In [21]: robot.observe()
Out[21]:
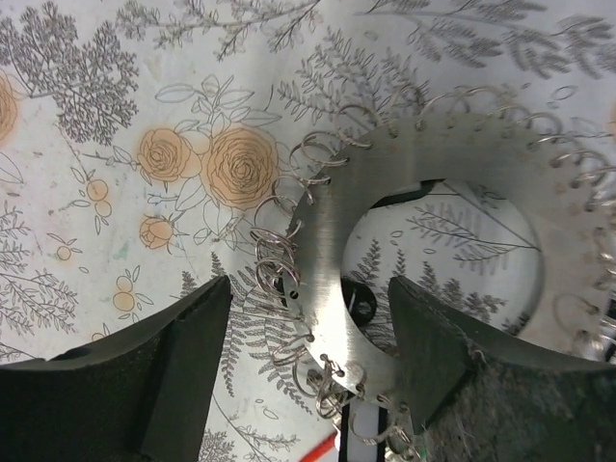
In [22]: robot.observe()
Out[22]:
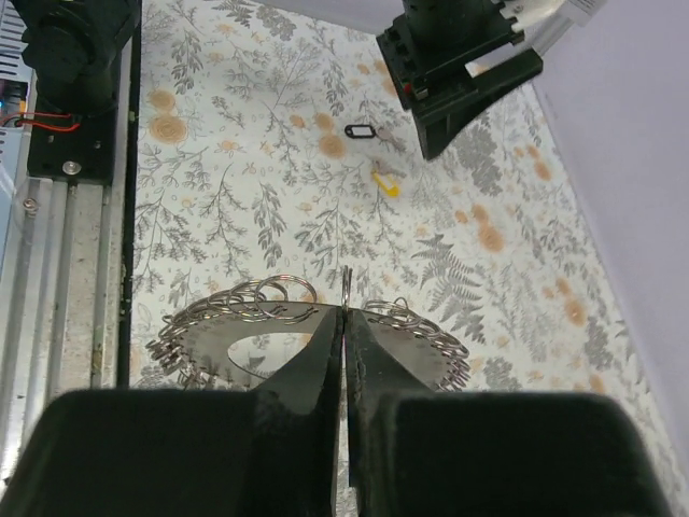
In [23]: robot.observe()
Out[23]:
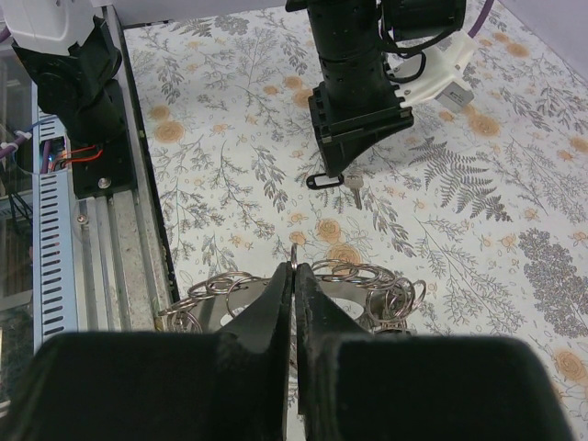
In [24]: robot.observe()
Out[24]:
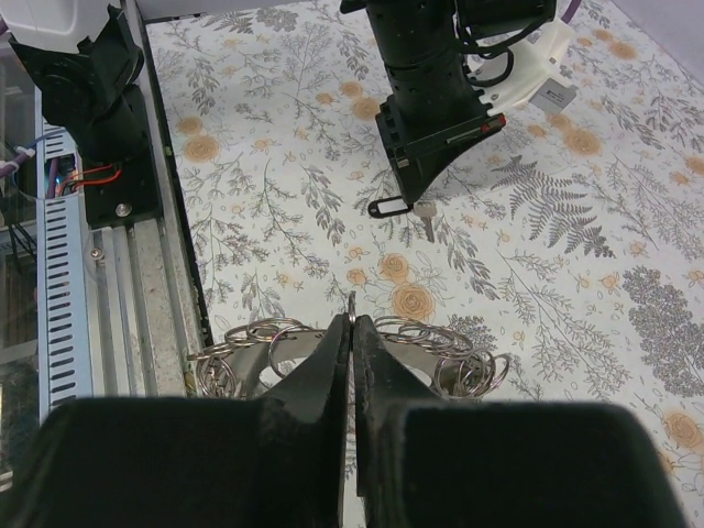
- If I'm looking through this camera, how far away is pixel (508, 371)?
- Depth: 37.6 cm.
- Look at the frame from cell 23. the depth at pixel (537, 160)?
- Somewhere near 49.6 cm.
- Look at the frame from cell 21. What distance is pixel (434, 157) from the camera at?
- Close to 16.6 cm.
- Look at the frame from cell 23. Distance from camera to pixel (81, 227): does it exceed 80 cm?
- No.
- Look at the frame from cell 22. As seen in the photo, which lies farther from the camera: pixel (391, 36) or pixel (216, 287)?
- Pixel (216, 287), it's more distant.
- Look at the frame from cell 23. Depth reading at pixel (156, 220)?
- Roughly 42.3 cm from the viewpoint.
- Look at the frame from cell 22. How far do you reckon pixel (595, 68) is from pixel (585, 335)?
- Approximately 47.6 cm.
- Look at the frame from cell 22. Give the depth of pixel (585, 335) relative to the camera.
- It's roughly 61.4 cm from the lens.
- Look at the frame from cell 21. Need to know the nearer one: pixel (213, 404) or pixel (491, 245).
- pixel (491, 245)
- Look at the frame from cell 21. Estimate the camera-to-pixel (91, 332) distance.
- About 21.2 cm.
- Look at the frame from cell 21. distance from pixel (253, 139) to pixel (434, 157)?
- 8.4 cm or so.
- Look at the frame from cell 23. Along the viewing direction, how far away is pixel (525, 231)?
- Around 43.6 cm.
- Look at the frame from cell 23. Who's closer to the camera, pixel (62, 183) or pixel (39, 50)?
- Looks like pixel (39, 50).
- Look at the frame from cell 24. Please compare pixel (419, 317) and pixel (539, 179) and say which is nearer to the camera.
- pixel (419, 317)
